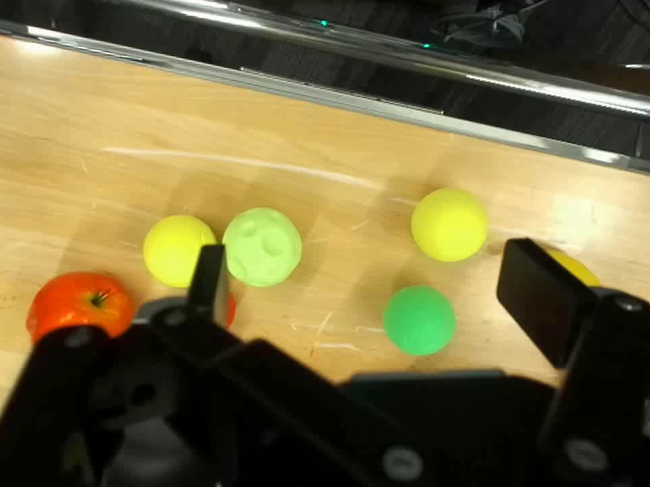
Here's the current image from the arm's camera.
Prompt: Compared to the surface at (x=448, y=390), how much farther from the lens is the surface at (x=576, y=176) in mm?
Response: 331

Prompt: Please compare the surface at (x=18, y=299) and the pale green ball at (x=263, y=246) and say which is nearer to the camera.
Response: pale green ball at (x=263, y=246)

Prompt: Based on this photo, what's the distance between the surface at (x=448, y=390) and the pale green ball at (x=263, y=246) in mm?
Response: 305

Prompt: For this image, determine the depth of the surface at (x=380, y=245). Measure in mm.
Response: 433

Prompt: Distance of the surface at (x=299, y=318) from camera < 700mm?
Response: yep

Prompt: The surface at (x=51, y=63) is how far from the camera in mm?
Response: 407

